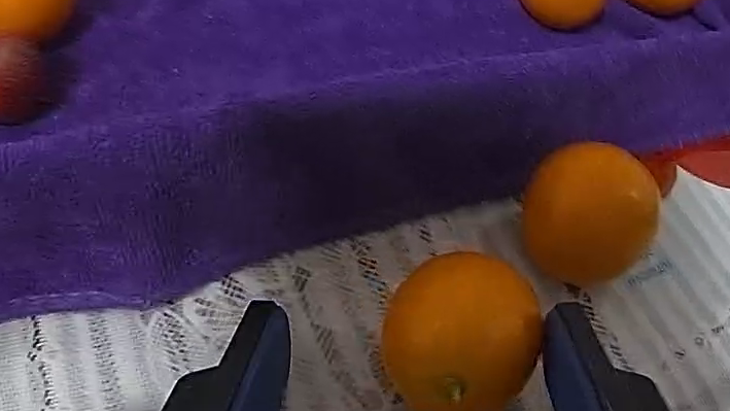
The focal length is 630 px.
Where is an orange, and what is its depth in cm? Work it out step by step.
Position in the image: (461, 335)
Opposite edges: (381, 328), (539, 347)
Span in pixels = sqrt((539 - 381)**2 + (347 - 328)**2) = 159 px
Real span ~ 2.9 cm
Depth = focal length * real span / span in pixels = 630 * 2.9 / 159 = 11.5 cm
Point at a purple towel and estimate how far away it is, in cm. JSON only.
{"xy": [271, 60], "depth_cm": 17.6}
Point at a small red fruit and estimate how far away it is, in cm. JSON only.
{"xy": [3, 80], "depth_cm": 13.1}
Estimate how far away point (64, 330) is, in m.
0.118
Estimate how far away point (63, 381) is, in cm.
11.1
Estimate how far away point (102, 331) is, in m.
0.121
